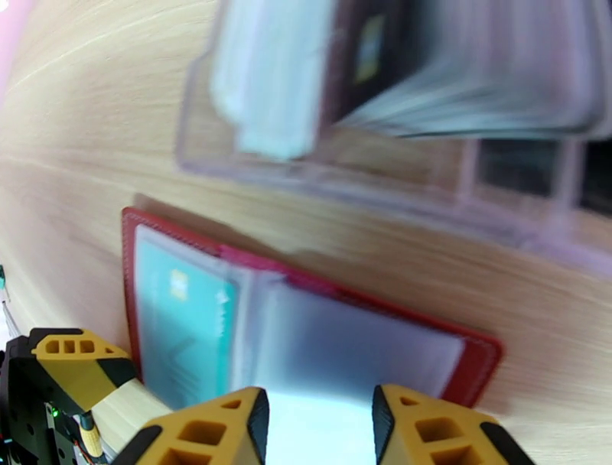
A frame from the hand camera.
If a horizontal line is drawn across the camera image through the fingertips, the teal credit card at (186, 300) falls above it.
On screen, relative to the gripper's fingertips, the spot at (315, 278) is higher.
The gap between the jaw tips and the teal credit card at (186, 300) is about 63 mm.
